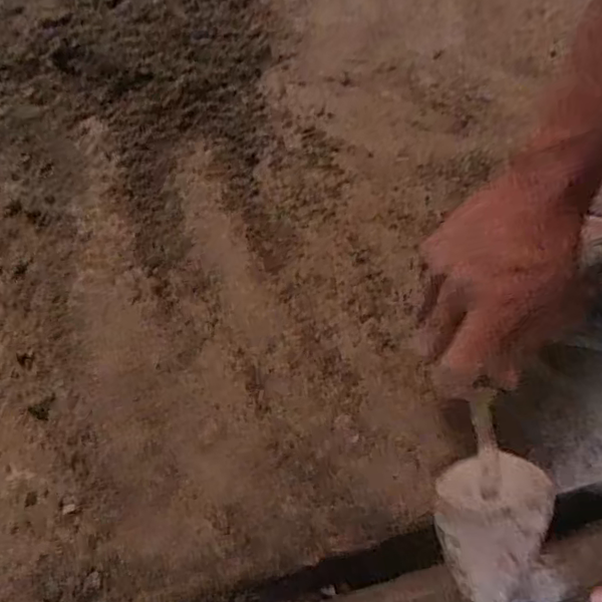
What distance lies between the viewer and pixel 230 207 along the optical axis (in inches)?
20.11

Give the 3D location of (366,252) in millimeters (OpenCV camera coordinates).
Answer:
(50, -36, 510)

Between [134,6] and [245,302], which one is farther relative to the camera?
[134,6]

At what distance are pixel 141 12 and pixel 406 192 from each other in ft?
0.940

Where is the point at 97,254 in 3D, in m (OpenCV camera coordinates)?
(-0.173, -0.039, 0.478)

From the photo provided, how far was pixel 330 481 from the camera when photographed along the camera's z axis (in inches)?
17.19

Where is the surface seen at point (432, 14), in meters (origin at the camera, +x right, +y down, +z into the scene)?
(0.111, -0.253, 0.608)

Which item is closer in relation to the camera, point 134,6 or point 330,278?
point 330,278

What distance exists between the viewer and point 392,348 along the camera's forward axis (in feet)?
1.584

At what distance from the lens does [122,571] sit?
390 millimetres

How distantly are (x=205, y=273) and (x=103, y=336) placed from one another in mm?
99

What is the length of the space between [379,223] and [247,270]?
119 mm

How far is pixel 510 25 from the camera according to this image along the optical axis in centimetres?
61.2

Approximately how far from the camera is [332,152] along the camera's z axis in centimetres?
54.5

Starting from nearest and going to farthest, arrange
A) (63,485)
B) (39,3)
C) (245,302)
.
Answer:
1. (63,485)
2. (245,302)
3. (39,3)

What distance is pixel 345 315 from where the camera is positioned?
490mm

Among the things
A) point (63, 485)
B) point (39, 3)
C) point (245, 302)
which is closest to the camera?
point (63, 485)

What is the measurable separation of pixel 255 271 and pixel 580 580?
332 mm

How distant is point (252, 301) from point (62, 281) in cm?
16.0

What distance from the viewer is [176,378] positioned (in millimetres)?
452

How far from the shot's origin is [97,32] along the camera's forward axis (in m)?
0.533

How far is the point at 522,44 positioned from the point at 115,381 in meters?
0.468

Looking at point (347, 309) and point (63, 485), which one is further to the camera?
point (347, 309)
